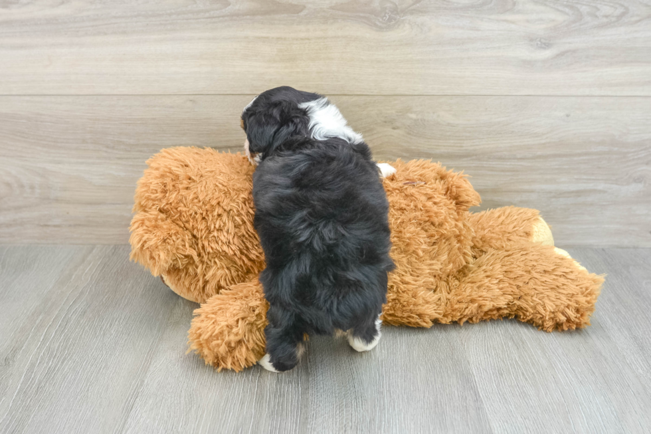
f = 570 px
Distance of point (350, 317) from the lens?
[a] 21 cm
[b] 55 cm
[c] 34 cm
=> b
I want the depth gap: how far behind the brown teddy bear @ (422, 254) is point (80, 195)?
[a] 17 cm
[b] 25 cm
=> a
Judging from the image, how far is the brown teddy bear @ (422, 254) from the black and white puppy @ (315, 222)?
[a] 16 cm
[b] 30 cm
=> a
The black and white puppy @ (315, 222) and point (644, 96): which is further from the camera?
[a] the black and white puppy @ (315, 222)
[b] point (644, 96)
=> b
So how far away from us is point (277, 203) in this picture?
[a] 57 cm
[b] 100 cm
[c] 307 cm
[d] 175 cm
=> a
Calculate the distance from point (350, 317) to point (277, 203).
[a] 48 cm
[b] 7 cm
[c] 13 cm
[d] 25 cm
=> c
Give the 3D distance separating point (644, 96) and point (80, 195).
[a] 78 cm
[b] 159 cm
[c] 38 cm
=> a
